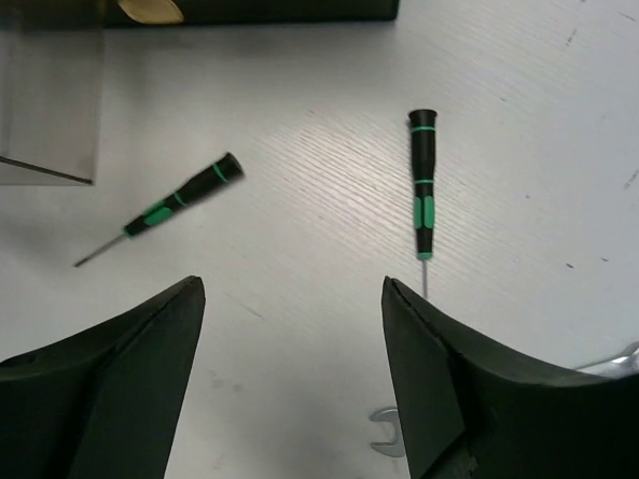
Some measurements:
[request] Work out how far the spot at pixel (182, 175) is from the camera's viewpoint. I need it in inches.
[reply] 12 inches
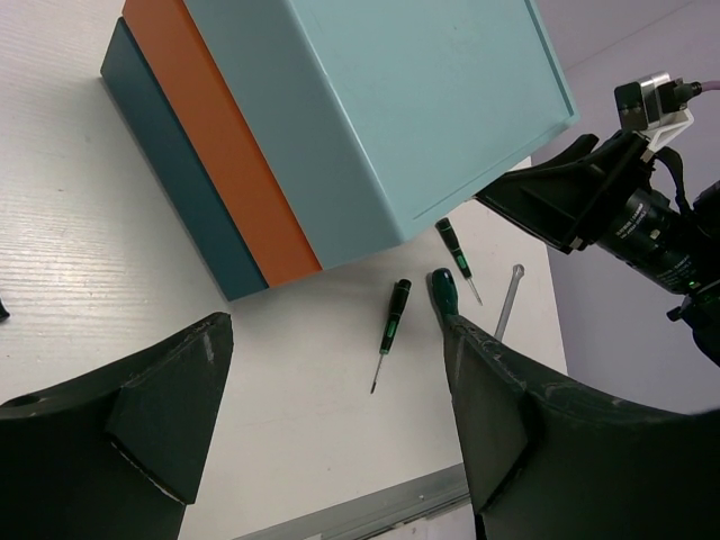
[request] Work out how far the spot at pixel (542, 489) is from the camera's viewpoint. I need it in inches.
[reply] 3 inches
